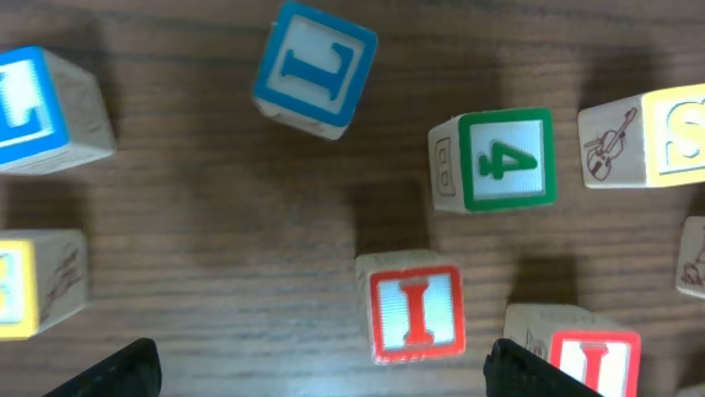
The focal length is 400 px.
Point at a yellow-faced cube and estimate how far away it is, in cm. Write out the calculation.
Location: (645, 130)
Endpoints: (643, 93), (648, 185)
Size in the image = sqrt((648 - 643)^2 + (185 - 93)^2) = 92 px
Real size: about 2.9 cm
Depth = focal length * real size / size in the image = 400 * 2.9 / 92 = 12.6 cm
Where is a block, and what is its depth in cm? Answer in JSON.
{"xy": [20, 97], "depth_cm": 11.4}
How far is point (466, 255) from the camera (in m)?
0.15
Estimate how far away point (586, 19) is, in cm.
14.9
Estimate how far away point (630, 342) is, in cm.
12.7
